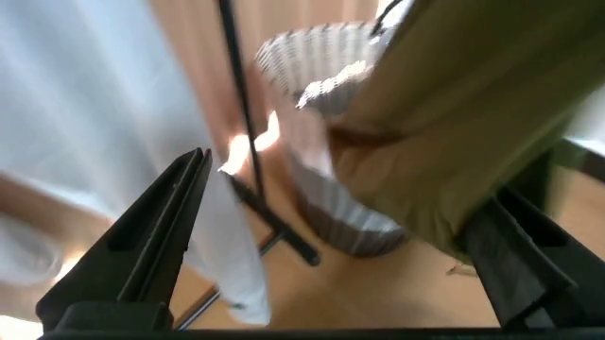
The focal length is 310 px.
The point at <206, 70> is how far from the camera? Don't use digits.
sixty-seven centimetres
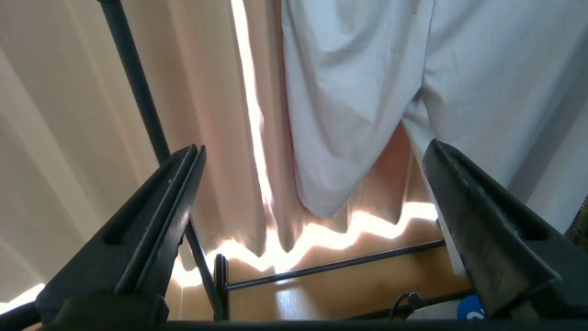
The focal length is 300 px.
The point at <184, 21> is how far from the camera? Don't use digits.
fifty-five centimetres
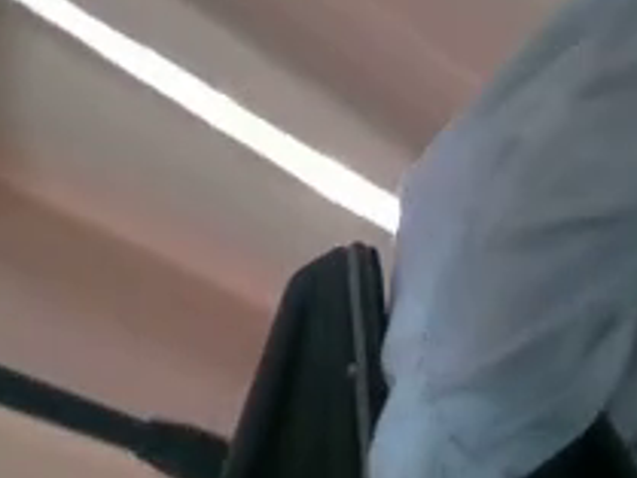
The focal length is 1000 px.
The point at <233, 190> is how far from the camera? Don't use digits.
sixty-eight centimetres
